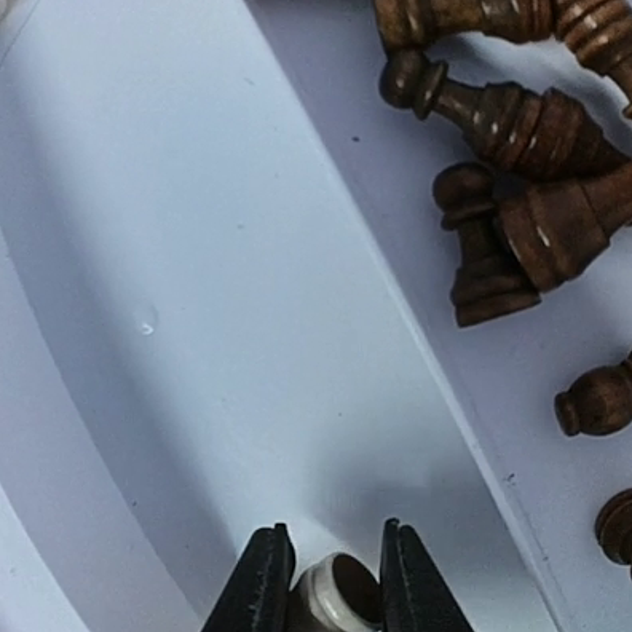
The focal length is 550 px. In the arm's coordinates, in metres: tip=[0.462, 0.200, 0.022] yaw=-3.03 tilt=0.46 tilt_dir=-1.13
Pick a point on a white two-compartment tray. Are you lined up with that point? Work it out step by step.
White two-compartment tray: pixel (139, 262)
Where the gripper would land: (335, 549)
Gap right in the image ≈ -0.042 m
Gap up in the image ≈ 0.054 m
Image right, in the arm's axes = (cos(yaw), sin(yaw)) = (cos(-3.03), sin(-3.03)) = (-0.994, -0.111)
Image up, in the arm's axes = (-sin(yaw), cos(yaw)) = (0.111, -0.994)
Move = gap right · image right + gap up · image up = -0.042 · (-0.994, -0.111) + 0.054 · (0.111, -0.994) = (0.048, -0.049) m
Target = tip + move = (0.462, 0.200) + (0.048, -0.049) = (0.510, 0.151) m
Distance to move = √(0.048² + (-0.049)²) = 0.069 m
Lined up (within 0.02 m)? 0.069 ≥ 0.02, so no
